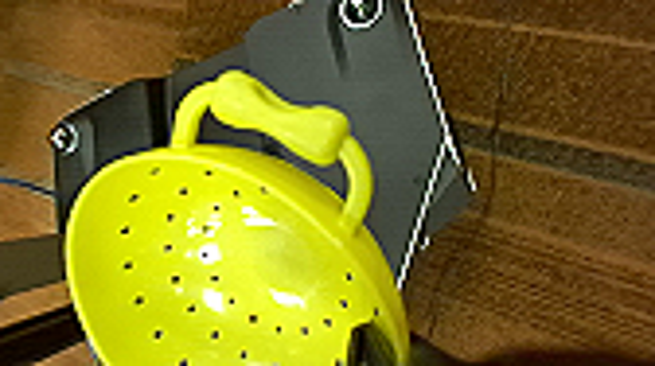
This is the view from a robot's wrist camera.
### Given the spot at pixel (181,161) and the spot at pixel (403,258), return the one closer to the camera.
spot at pixel (181,161)

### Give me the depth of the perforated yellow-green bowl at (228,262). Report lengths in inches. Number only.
5.9

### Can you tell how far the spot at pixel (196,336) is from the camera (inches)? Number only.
5.8

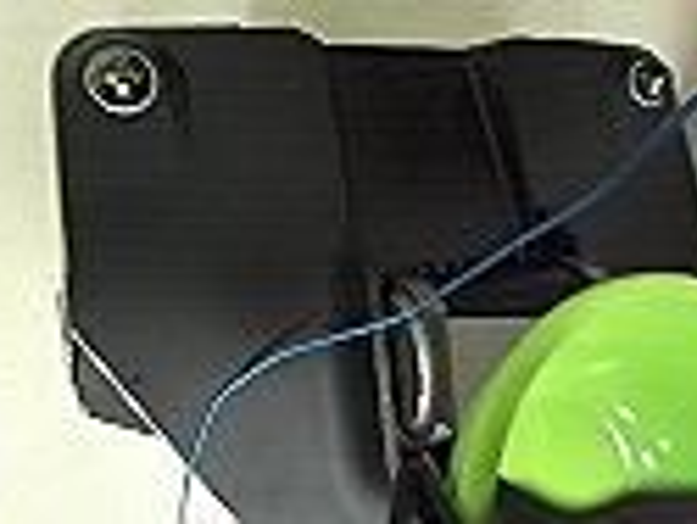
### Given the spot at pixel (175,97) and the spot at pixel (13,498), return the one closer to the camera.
spot at pixel (175,97)

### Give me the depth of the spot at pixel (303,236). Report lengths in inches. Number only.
16.5

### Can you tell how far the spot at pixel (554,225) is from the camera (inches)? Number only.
19.6

